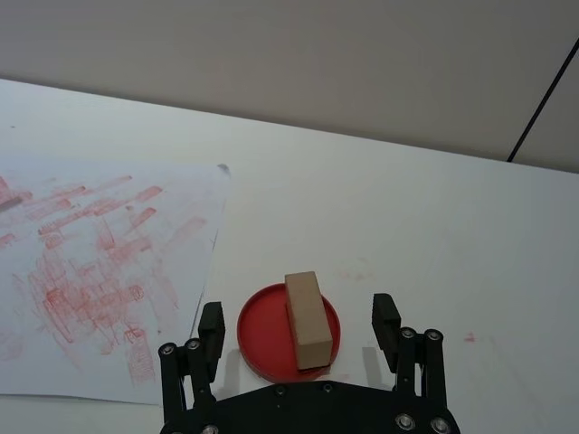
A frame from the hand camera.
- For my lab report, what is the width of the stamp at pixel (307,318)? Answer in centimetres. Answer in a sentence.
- The width of the stamp at pixel (307,318) is 2.0 cm.
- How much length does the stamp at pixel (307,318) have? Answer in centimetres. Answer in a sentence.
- At its longest, the stamp at pixel (307,318) measures roughly 5.5 cm.
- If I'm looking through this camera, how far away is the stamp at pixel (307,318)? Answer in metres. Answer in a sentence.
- Seen from the camera, the stamp at pixel (307,318) lies at a depth of 0.195 m.
